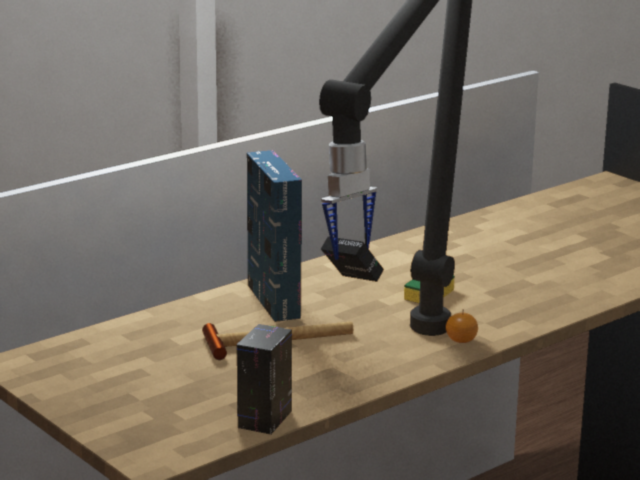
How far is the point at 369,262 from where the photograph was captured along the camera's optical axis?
255.7cm

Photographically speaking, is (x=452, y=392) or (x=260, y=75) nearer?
(x=452, y=392)

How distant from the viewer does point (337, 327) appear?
2898 mm

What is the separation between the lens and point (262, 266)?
9.870 feet

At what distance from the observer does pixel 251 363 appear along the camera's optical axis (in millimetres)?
2511

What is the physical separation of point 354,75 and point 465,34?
0.341 m

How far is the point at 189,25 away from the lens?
5.106m

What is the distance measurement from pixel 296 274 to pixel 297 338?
136 millimetres

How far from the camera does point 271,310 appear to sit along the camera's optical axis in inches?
117.31

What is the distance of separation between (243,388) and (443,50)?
0.738 metres

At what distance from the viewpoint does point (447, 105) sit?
2.807 m

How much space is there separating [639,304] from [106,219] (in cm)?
112.0

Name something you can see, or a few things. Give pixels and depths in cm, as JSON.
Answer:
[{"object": "hammer", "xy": [298, 333], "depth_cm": 287.9}]

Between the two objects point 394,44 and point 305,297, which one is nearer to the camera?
point 394,44

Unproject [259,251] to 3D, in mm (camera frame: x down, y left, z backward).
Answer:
(23, 120, -3018)

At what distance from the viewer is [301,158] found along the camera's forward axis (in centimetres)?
352.8

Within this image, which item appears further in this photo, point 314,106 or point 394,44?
point 314,106

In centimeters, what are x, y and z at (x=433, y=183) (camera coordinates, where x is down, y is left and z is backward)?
(-10.5, -21.2, -284.9)
